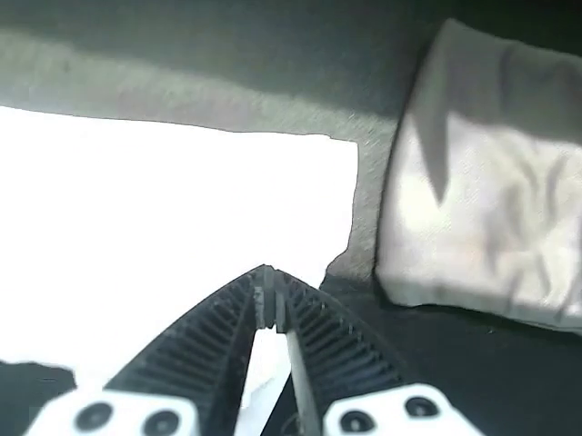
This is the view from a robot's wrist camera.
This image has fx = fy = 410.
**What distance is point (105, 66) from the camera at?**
around 23.0 cm

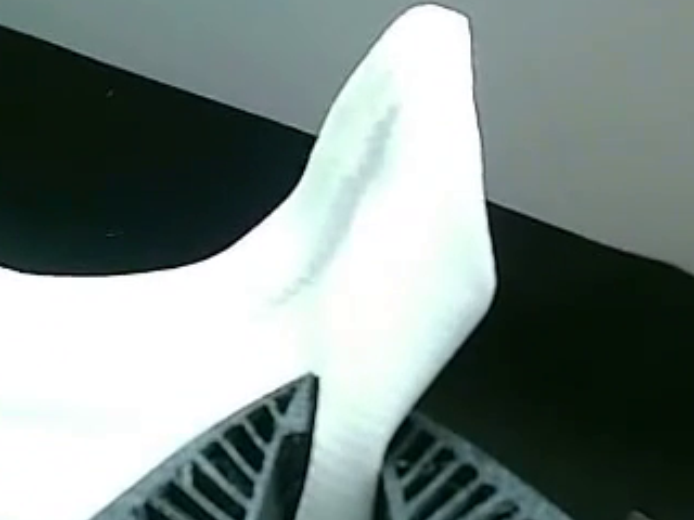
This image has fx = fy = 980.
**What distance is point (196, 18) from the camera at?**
around 43.6 cm

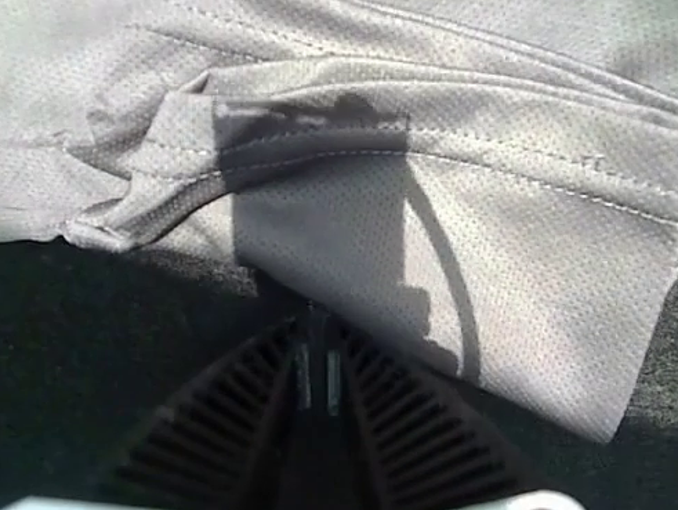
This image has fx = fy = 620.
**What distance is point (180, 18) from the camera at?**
around 13.2 cm

